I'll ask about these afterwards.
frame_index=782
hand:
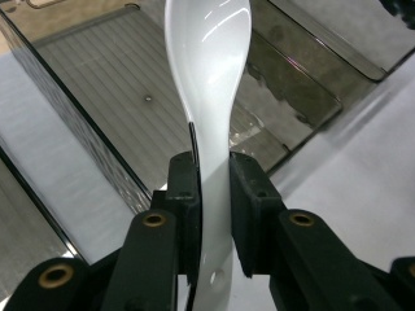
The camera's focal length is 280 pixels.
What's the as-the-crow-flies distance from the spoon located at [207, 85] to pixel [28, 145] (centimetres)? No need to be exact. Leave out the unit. 20
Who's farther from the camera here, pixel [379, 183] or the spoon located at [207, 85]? pixel [379, 183]
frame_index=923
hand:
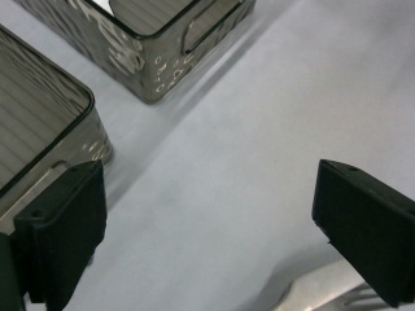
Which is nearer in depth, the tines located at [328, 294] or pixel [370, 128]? tines located at [328, 294]
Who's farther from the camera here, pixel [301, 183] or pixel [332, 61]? pixel [332, 61]
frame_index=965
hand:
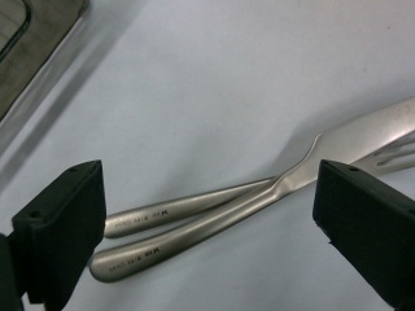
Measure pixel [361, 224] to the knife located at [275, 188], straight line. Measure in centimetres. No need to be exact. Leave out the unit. 7
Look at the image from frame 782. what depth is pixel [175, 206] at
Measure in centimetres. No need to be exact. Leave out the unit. 8
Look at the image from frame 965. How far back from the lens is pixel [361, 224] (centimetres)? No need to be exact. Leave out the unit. 8
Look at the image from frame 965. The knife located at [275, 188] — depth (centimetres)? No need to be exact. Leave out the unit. 16
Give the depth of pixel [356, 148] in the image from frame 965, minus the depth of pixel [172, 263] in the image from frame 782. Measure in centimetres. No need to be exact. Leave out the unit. 10
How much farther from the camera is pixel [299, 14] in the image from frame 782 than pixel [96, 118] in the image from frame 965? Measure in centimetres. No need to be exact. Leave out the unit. 23
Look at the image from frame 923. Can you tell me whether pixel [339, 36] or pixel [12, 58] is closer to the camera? pixel [12, 58]
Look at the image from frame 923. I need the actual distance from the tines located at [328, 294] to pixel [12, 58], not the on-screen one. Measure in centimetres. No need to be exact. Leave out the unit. 26
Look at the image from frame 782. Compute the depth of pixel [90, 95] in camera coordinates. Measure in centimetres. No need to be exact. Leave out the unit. 25
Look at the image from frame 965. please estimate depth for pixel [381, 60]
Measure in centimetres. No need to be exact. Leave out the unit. 17
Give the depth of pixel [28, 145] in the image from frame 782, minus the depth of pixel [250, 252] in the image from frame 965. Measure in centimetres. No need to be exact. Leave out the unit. 6
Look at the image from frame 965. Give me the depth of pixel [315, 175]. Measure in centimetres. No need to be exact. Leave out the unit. 15
